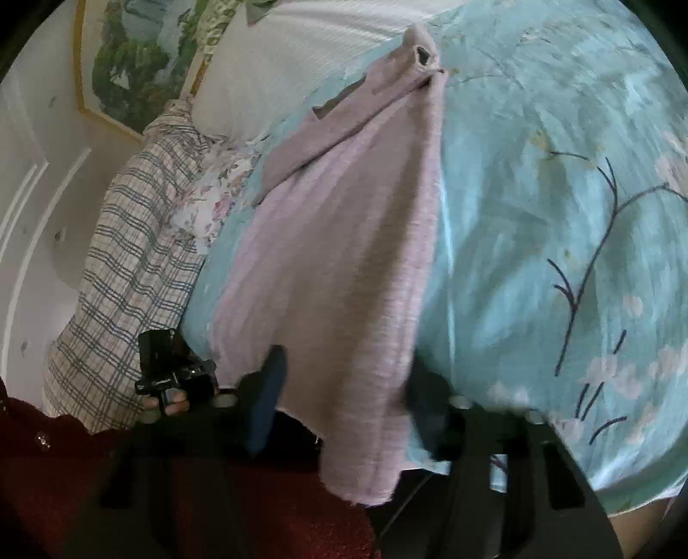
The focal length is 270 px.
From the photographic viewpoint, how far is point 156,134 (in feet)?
2.370

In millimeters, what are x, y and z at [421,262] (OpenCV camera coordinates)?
(35, -11, 114)

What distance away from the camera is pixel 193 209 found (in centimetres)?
74.1

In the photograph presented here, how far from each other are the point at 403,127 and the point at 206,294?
56.7 centimetres

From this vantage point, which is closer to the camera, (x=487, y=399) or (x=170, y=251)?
(x=487, y=399)

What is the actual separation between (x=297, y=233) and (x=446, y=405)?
28.1cm

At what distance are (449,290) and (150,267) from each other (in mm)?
844

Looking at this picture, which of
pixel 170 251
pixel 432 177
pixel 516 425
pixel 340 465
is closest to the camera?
pixel 516 425

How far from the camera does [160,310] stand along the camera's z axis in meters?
0.637

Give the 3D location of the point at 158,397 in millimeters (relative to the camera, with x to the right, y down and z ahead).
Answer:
(-276, 165, 301)

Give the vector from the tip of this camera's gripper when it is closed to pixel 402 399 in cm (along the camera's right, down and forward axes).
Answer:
(2.1, 0.5, -4.0)

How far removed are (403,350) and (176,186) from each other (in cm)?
97.5

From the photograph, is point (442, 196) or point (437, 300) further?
point (442, 196)

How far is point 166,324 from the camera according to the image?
633 mm

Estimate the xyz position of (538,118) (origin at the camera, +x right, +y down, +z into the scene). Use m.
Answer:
(0.112, -0.097, 0.097)

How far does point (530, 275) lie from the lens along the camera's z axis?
0.259ft

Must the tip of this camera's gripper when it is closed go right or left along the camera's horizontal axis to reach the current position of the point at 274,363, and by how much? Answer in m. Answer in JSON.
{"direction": "left", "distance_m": 0.028}

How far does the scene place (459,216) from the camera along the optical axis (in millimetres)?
124

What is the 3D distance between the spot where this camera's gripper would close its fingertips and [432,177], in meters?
0.112

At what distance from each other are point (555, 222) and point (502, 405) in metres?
0.072

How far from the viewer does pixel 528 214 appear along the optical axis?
89 millimetres

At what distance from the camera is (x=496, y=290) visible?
0.294 feet

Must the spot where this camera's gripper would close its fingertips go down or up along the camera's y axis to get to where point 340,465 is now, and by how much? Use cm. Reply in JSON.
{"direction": "down", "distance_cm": 3.4}

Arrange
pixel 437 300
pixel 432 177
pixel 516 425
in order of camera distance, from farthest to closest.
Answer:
1. pixel 432 177
2. pixel 437 300
3. pixel 516 425

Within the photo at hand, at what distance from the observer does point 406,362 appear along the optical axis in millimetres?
95

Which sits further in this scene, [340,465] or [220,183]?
[220,183]

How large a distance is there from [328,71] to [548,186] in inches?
25.72
